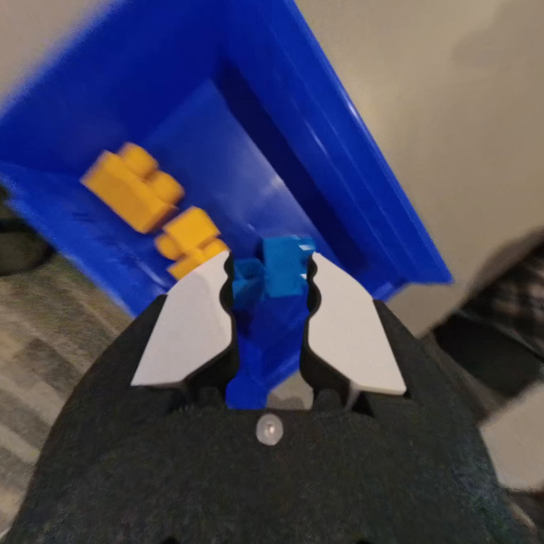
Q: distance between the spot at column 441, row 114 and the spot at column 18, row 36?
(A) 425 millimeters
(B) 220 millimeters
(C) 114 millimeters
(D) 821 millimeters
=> A
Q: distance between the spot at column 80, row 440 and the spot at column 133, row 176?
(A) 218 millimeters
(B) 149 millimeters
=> A
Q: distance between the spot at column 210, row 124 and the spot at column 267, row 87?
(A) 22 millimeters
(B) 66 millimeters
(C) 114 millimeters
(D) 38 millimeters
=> B
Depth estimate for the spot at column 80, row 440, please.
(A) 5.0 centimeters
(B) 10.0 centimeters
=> A
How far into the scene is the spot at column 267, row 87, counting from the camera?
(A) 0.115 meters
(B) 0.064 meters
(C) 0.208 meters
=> C
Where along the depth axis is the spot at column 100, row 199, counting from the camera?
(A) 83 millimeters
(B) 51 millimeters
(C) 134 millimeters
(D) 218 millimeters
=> D
